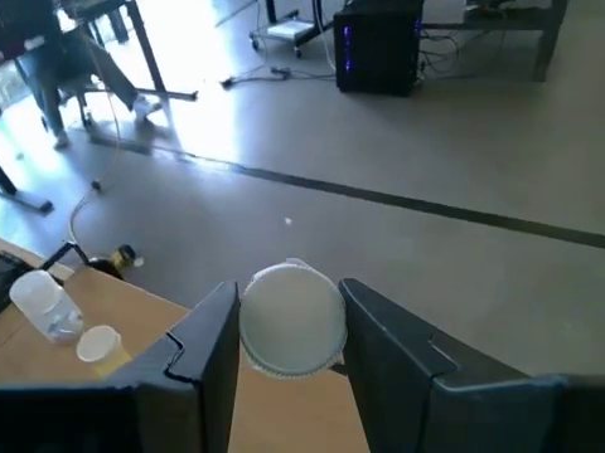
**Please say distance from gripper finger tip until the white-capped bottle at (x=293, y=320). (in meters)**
0.014 m

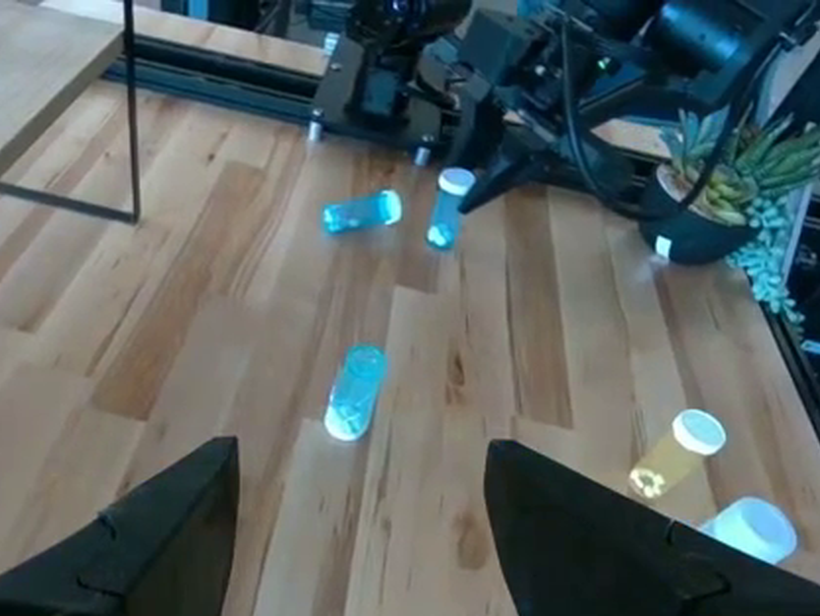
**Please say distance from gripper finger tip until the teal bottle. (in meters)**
0.247 m

